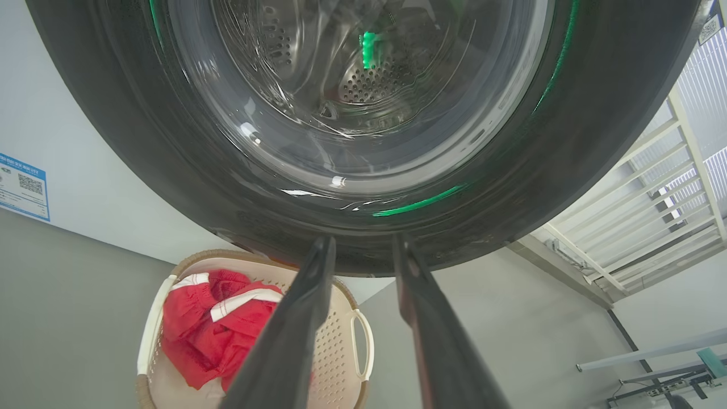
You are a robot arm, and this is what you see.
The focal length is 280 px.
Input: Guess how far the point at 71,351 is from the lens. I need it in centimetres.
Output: around 33.6 cm
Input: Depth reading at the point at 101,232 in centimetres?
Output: around 39.9 cm
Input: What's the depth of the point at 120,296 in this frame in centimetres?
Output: around 40.5 cm
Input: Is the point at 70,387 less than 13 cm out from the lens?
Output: no
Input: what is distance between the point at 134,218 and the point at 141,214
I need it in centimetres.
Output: around 1.8 cm
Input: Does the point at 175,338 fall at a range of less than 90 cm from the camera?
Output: yes
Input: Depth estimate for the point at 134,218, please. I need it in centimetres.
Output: around 38.3 cm
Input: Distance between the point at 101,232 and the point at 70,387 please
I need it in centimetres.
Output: around 20.4 cm
